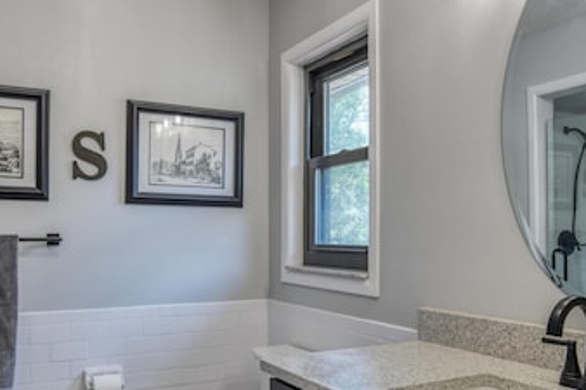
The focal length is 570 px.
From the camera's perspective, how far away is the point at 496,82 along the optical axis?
1628mm

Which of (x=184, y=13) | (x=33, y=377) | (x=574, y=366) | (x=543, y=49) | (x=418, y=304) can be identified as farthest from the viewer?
(x=184, y=13)

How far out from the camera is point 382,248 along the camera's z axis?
201 centimetres

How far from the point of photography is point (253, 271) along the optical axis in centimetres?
276

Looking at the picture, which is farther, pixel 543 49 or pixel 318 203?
pixel 318 203

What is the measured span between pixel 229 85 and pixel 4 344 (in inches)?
59.2

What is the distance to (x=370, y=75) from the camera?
2097mm

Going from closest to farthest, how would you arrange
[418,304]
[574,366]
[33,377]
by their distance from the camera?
1. [574,366]
2. [418,304]
3. [33,377]

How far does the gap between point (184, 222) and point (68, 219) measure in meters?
0.51

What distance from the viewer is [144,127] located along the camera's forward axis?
252 centimetres

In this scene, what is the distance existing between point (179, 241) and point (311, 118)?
2.75ft

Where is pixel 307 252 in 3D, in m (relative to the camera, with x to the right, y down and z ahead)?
(0.07, 0.27, 2.64)

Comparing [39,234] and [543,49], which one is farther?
[39,234]

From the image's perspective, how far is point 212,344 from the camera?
2621 mm

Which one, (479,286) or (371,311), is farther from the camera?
(371,311)

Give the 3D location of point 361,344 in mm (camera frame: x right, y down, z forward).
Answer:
(251, 553, 2074)

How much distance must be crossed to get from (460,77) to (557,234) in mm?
566

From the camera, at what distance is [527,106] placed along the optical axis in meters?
1.54

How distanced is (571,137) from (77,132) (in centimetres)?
186

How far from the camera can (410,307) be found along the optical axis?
1.88 meters

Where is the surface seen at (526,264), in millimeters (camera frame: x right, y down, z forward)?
(610, 185, 1508)

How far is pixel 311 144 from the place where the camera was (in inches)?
105

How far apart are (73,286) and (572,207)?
1.89 m
